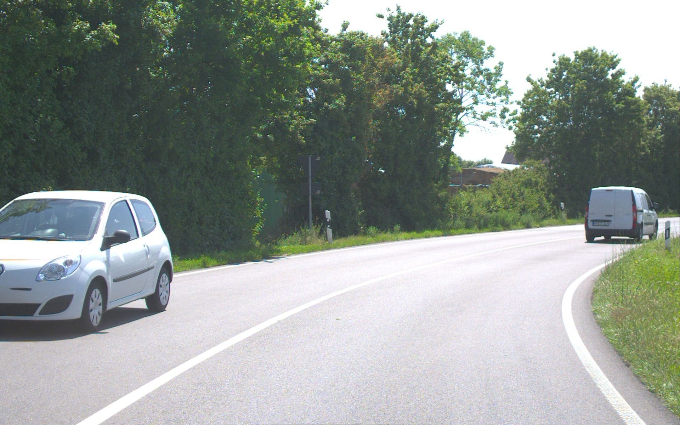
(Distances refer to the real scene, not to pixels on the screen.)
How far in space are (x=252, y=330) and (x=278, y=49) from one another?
1575 centimetres

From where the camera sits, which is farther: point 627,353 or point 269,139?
point 269,139

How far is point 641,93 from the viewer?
62.2 meters

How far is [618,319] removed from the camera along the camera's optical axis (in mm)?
14557

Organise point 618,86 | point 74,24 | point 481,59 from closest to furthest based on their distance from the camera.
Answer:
point 74,24 < point 481,59 < point 618,86

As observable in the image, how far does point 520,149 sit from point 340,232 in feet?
107

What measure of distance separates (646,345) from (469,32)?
37.5 metres

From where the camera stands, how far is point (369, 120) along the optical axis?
39114mm

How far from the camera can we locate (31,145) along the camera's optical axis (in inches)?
840

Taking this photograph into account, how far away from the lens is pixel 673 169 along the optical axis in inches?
2779

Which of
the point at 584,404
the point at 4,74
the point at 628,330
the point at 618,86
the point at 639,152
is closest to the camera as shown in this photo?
the point at 584,404

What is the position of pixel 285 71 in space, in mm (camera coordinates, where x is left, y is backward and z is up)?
(1332, -30968, 3469)

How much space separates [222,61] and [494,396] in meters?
19.7

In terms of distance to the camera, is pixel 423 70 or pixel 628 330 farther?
pixel 423 70

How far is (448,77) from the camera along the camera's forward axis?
143 ft

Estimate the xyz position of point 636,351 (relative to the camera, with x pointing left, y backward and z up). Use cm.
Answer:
(-292, -1188, -140)

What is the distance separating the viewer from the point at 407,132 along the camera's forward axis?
43.1 m

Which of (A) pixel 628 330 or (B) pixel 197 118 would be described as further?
(B) pixel 197 118

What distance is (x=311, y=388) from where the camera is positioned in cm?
953

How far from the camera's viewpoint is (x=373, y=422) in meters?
8.15

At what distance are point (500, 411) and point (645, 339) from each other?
11.5 ft

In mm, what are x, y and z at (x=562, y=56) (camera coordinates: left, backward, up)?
(-11706, -63098, 7840)

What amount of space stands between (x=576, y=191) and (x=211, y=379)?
5240cm
